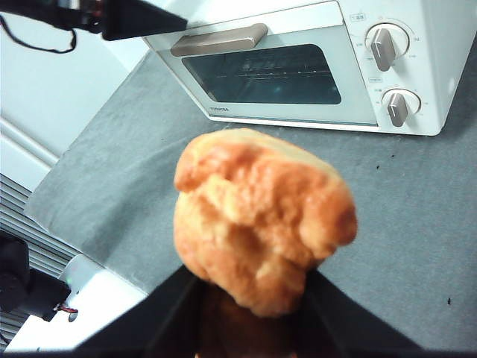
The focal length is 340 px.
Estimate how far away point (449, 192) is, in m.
0.347
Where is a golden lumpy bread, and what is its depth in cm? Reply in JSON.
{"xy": [261, 224], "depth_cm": 8.3}
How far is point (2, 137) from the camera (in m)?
1.313
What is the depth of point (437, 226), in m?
0.334
